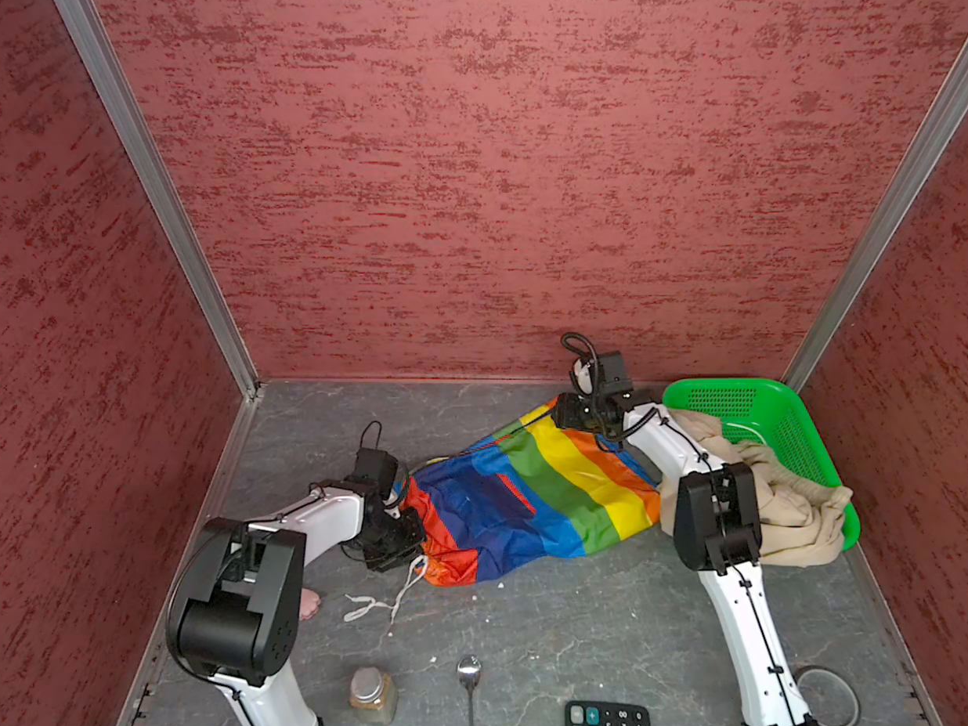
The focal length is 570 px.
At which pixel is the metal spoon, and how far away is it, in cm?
(471, 669), 84.2 cm
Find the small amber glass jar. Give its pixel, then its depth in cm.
(373, 695), 72.4 cm
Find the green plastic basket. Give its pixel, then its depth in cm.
(767, 412), 109.7 cm
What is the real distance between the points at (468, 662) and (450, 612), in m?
0.09
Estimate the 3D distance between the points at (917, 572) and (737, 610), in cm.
43.7
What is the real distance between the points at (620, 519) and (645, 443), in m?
0.21
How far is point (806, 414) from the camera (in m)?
1.08
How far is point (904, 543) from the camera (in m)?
0.94
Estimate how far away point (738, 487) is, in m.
0.71
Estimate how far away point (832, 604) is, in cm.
92.6
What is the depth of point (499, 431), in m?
1.15
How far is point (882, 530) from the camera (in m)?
1.00
